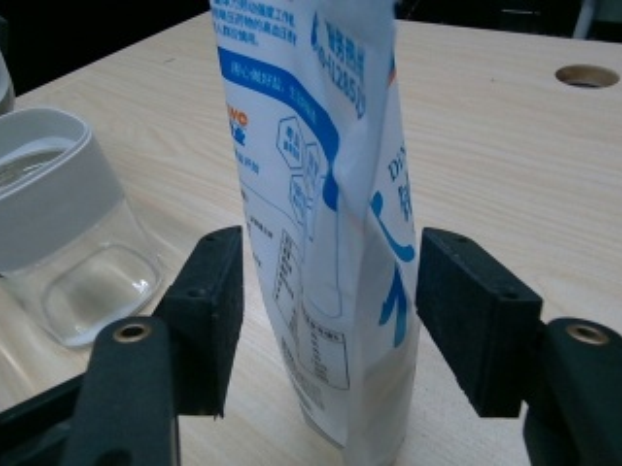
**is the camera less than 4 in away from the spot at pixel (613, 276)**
No

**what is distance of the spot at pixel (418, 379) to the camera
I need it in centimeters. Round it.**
It's roughly 20 cm from the lens.

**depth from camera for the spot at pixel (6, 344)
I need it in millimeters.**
Looks like 233 mm.

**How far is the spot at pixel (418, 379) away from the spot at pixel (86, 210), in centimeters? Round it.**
roughly 17 cm

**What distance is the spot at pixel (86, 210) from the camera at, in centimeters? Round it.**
19 cm or so.

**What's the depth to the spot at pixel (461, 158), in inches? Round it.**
About 12 in from the camera.

